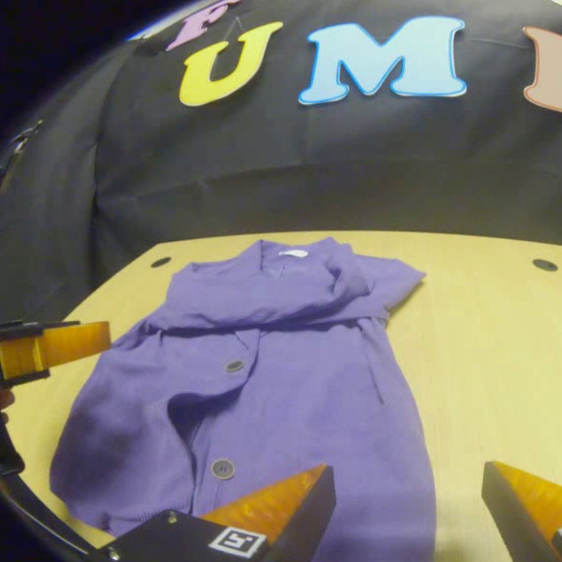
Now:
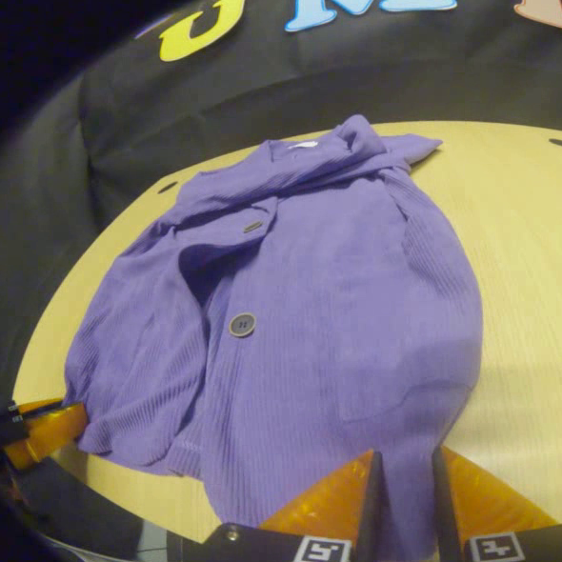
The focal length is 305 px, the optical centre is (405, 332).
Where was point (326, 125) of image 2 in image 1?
[321, 224]
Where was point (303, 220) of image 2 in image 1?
[281, 368]
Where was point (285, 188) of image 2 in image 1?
[267, 323]
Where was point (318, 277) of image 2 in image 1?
[291, 442]
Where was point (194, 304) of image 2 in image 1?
[180, 441]
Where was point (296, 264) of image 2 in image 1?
[272, 422]
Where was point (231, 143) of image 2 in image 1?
[229, 226]
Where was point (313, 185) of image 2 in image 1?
[294, 324]
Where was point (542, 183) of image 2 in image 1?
[515, 329]
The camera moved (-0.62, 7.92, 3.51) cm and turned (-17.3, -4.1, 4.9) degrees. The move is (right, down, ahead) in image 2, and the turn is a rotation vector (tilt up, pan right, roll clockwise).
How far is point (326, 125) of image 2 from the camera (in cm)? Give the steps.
Same point in image 1: (321, 224)
Lens distortion: too large to triangulate
Estimated depth ≈ 51.5 cm
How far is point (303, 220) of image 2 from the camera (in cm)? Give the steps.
Same point in image 1: (281, 368)
Lens distortion: too large to triangulate
Estimated depth ≈ 25.5 cm
